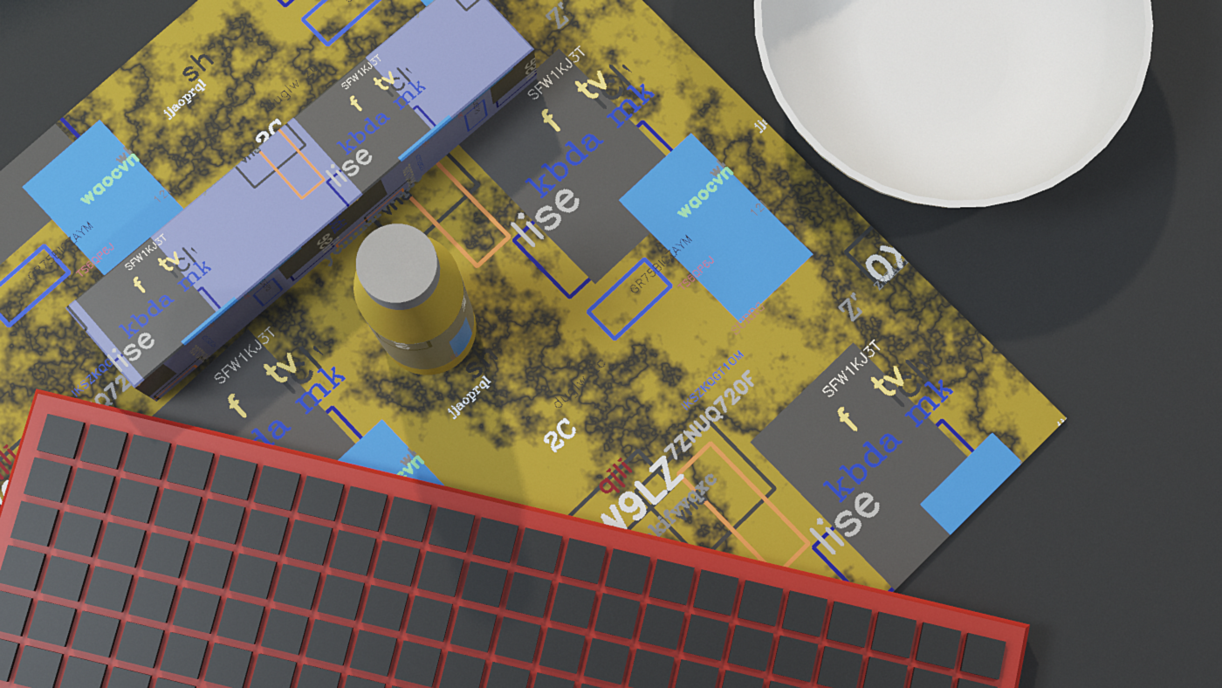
Prompt: Depth to the spot at pixel (326,204), please. Use centimetres. Number only.
Response: 72.2

Prompt: How far from the camera would you say the bottle at pixel (414,299) is? Use centimetres. Number only.
Response: 63.1

Prompt: Judging from the image, how far is the bottle at pixel (414,299) from the box at pixel (304,192)? Use centimetres. Number only.
Response: 11.8

Prompt: please estimate depth for the box at pixel (304,192)
Use centimetres. Number only.
Response: 72.3

Prompt: I'd like the distance from the camera to the spot at pixel (879,2). Use centimetres. Number only.
Response: 78.0

Prompt: Depth of the spot at pixel (1177,134) from the viewer? Use centimetres. Number only.
Response: 77.3

Prompt: From where this photo was taken, how far away is the spot at pixel (1069,46)? Use centimetres. Number only.
Response: 76.7

